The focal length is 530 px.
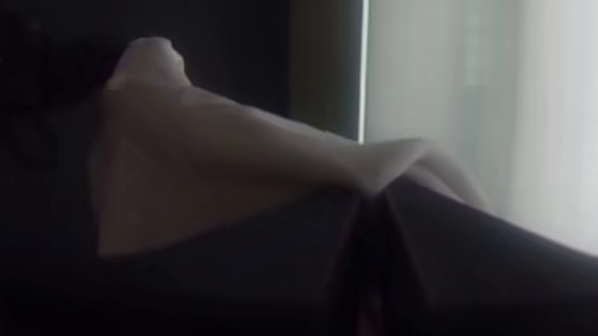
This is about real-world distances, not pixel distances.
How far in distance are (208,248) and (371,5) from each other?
1394 mm

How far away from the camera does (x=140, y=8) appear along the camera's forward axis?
65.84 inches

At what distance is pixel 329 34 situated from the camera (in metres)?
1.583

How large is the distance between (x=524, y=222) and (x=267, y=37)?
46.72 inches

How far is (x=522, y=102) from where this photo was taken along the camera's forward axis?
92.1 centimetres

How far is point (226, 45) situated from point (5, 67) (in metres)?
1.383

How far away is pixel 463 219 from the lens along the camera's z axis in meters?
0.069

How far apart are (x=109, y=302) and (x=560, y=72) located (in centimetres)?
93.1

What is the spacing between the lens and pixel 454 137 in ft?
3.641

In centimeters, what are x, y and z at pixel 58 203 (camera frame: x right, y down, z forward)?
(-75.1, 14.2, 154.9)

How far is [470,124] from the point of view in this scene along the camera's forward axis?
106.1cm

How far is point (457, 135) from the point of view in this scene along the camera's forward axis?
1102 mm

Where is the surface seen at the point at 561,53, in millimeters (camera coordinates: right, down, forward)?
(450, -185, 820)

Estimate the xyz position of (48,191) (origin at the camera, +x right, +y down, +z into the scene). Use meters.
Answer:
(-0.777, 0.106, 1.533)

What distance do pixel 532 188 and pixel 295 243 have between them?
960 millimetres

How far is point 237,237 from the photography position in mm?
65

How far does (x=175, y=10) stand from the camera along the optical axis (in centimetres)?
170.9
